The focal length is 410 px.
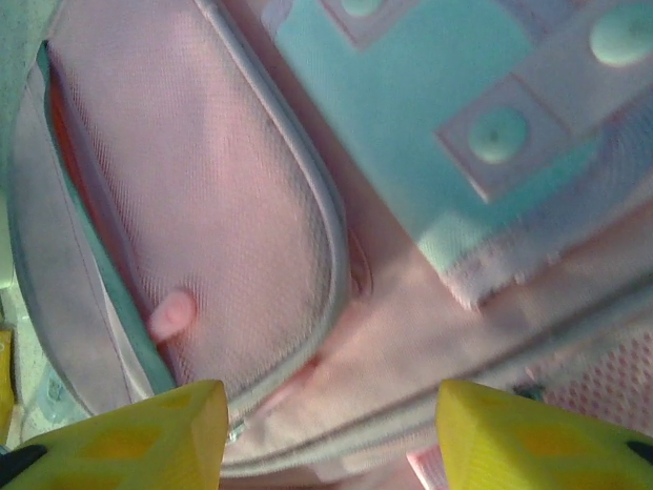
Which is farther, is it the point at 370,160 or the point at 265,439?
the point at 265,439

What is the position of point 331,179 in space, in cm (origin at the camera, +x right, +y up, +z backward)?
(0.2, 2.0, -12.5)

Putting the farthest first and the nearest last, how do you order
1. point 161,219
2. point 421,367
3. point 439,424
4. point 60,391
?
point 60,391
point 161,219
point 421,367
point 439,424

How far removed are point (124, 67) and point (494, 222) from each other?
17.1 centimetres

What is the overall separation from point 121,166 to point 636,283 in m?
0.191

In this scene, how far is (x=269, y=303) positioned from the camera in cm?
13.4

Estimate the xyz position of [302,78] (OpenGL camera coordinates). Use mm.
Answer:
(-8, 52, -129)

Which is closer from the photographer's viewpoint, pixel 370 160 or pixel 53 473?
pixel 53 473

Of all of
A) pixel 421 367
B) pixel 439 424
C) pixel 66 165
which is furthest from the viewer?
pixel 66 165

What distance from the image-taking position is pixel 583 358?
0.100 metres

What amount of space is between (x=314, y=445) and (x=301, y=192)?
3.51 inches

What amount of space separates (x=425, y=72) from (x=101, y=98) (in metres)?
0.159

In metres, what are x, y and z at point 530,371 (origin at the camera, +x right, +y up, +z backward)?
(0.052, -0.032, -0.104)

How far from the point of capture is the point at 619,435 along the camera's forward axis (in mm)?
64

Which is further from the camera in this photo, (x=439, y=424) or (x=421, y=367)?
(x=421, y=367)

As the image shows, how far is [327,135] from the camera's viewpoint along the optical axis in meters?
0.126

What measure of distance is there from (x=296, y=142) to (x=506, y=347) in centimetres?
8.2

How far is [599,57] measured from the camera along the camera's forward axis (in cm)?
9.0

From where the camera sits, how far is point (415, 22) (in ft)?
0.359

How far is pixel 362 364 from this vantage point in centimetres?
12.5

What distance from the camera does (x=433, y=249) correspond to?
0.356 feet

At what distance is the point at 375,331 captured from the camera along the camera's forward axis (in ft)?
0.400

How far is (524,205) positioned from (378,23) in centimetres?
6.4
